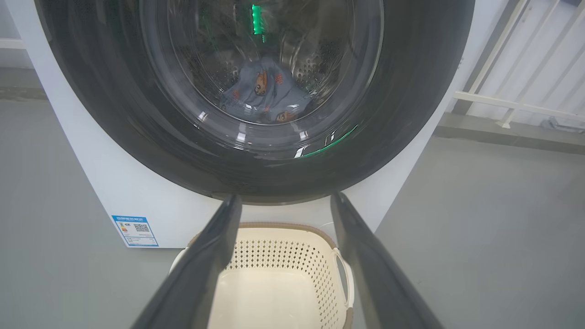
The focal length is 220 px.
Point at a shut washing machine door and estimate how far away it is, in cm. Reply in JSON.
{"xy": [114, 114], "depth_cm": 27.4}
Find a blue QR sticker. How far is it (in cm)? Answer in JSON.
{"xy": [135, 231], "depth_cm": 44.9}
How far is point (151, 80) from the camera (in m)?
0.285
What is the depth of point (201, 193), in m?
0.361
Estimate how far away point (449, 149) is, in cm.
113.3
